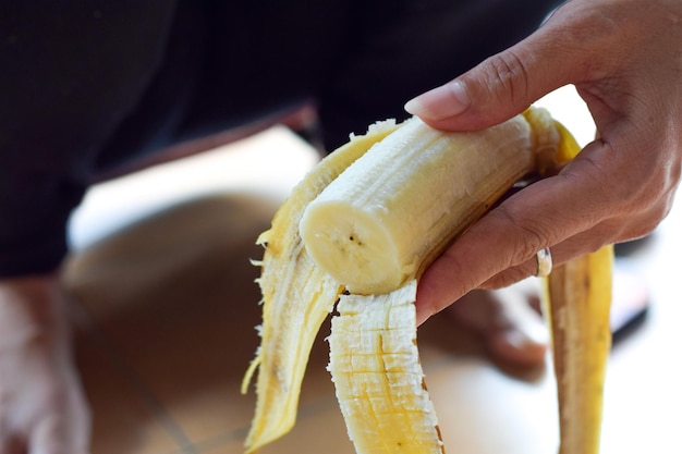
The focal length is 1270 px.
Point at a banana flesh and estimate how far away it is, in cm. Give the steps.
Position in the image: (411, 200)
Endpoints: (315, 259), (528, 129)
Apparent size = sqrt((528 - 315)**2 + (259 - 129)**2) = 250 px
Physical size ~ 8.3 cm
Distance from the camera = focal length * physical size / apparent size = 1270 * 8.3 / 250 = 42.2 cm
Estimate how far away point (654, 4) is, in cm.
47.3
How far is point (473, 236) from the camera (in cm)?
43.2
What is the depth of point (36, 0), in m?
0.559
